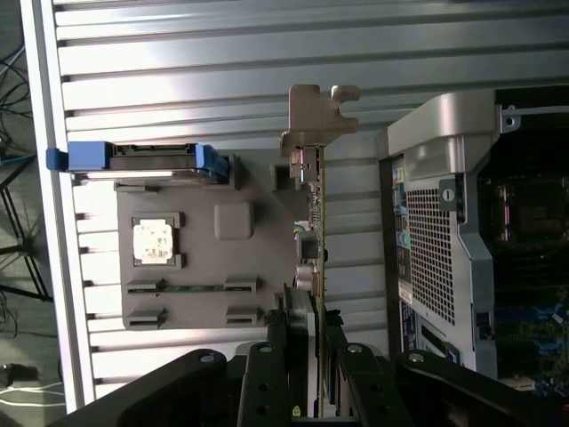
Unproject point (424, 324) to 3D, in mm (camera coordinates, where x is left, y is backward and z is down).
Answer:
(-156, -384, 117)

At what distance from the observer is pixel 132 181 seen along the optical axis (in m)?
0.332

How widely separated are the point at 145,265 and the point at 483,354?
334 millimetres

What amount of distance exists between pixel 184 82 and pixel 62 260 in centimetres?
25.4

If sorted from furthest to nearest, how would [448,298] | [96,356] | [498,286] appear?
[96,356]
[498,286]
[448,298]

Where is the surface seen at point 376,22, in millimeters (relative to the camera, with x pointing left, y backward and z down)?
(-108, -403, -227)

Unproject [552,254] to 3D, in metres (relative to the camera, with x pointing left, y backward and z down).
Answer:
(-0.309, -0.397, 0.042)

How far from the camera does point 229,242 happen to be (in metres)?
0.407

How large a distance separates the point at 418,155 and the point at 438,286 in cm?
11.9

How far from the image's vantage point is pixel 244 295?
40.9 cm

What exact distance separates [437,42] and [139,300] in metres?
0.460

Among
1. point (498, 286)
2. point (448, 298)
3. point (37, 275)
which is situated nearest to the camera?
point (448, 298)

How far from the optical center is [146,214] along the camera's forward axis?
0.394 meters

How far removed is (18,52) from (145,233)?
1318 mm

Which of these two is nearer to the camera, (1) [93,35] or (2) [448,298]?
(2) [448,298]

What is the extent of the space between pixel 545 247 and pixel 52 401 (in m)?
1.585

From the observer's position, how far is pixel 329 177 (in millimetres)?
410

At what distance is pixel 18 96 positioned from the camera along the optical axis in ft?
4.093

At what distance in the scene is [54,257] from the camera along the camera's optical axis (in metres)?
0.409

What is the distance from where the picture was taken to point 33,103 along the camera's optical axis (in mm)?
402

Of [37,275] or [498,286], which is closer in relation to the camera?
[498,286]

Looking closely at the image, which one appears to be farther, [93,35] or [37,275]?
[37,275]

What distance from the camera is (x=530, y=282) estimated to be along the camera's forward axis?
394 mm
